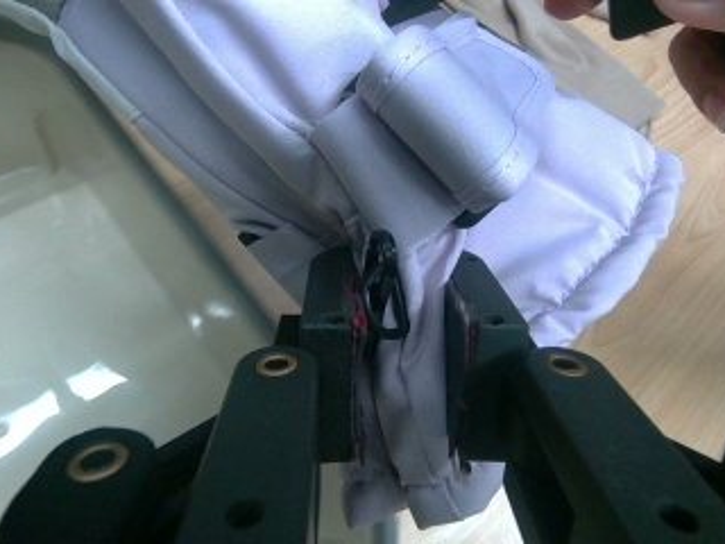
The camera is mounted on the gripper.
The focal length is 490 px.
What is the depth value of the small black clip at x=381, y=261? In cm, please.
8.6 cm
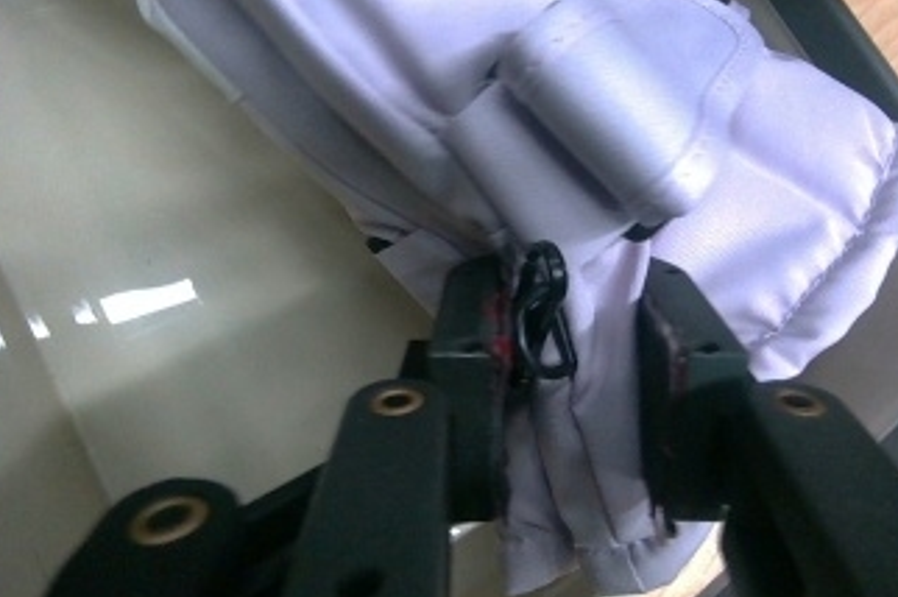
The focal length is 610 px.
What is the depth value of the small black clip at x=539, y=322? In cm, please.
8.6 cm
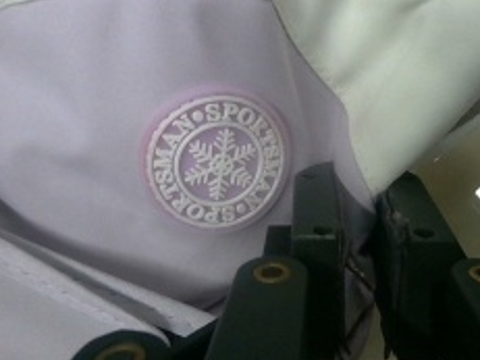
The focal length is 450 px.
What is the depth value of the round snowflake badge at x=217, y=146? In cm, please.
8.8 cm
